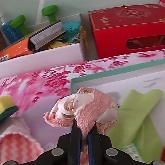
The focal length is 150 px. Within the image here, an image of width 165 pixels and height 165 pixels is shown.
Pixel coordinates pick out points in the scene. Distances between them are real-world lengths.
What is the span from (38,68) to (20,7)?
0.386m

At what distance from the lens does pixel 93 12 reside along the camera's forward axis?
580 mm

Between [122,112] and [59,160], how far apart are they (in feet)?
0.469

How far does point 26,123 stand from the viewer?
0.266 m

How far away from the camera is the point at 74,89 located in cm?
30.7

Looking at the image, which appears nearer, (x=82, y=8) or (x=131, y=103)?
(x=131, y=103)

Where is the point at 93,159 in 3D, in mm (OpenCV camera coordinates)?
(6, 41, 74)

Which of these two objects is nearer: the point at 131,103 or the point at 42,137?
the point at 131,103

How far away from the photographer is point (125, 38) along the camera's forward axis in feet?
1.417

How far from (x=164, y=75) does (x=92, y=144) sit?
0.862 ft

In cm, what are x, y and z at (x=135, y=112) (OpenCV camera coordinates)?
(7.1, 4.0, 19.5)

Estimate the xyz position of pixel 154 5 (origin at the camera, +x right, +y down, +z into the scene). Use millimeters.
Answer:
(317, -339, 557)

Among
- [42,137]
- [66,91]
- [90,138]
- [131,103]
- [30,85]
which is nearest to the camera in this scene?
[90,138]

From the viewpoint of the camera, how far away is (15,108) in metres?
0.253

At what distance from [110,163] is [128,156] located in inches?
0.40

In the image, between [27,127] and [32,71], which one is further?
[32,71]

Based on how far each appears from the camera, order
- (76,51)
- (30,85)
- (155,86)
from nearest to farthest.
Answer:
(155,86) → (30,85) → (76,51)

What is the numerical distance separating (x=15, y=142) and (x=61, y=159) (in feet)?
0.616

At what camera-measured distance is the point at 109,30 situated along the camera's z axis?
0.427 m

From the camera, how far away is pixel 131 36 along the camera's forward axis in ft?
1.407

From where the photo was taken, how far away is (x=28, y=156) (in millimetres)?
213

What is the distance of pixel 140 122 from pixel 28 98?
243 millimetres

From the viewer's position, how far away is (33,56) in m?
0.413
